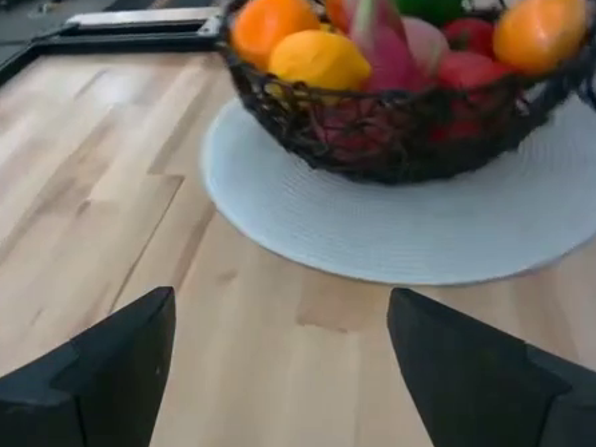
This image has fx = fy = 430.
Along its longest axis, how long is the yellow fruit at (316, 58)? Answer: roughly 7.1 cm
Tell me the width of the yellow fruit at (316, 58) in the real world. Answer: roughly 4.0 cm
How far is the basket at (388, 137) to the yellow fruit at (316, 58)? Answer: roughly 7.4 cm
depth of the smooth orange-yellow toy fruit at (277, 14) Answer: roughly 32.1 cm
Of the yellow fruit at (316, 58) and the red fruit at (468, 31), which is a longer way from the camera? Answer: the red fruit
